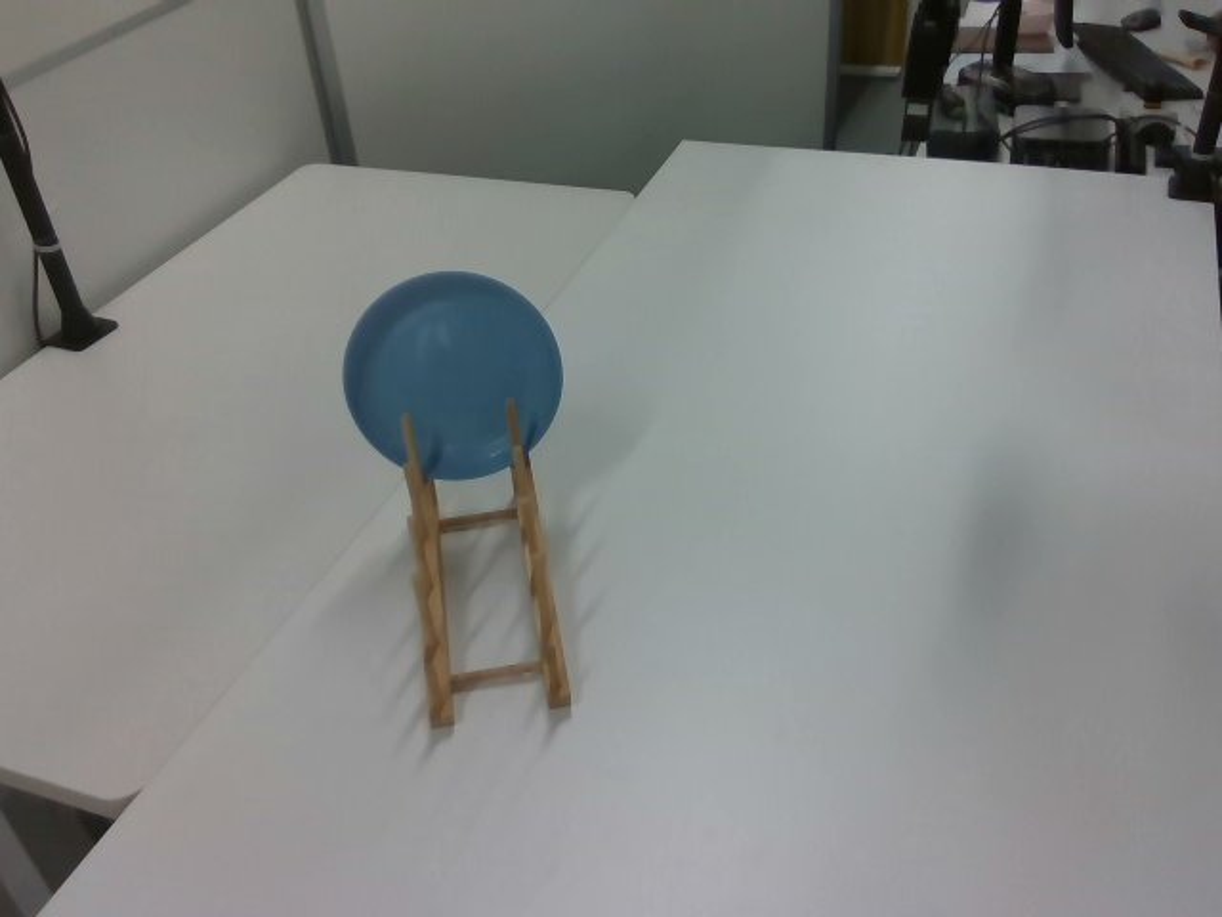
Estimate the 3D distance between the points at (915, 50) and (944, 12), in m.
0.042
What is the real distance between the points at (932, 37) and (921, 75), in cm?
13.5
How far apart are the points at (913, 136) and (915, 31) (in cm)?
9.3
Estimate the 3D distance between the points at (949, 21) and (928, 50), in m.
0.052
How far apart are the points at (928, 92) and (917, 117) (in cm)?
3.5
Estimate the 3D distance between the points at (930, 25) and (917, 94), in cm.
5.3
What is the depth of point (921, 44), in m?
0.919
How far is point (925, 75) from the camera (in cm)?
104.4
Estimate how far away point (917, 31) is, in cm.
91.4
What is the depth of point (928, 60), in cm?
92.2
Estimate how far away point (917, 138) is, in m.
0.981
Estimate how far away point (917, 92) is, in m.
0.939
